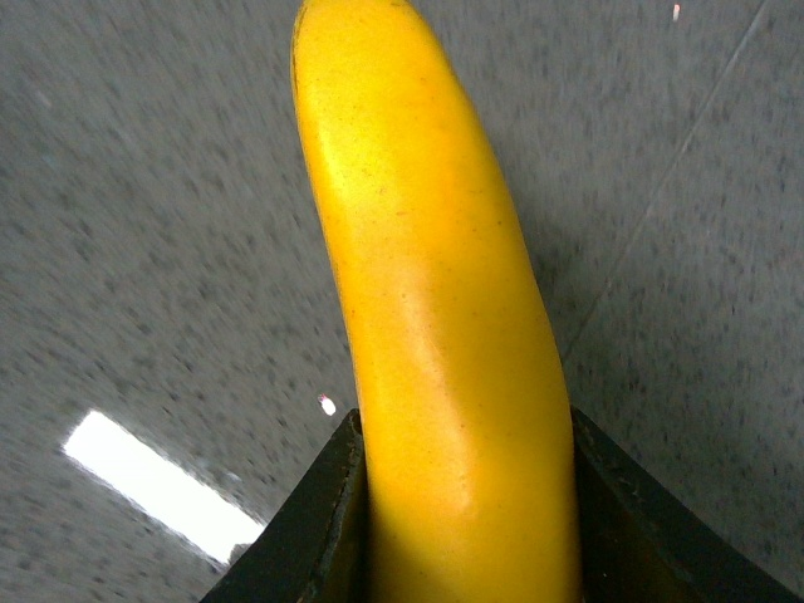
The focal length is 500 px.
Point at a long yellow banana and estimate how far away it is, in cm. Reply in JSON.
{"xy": [465, 407], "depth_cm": 7.3}
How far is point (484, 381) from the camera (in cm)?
7.4
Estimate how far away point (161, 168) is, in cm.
16.2
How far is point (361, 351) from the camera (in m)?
0.081
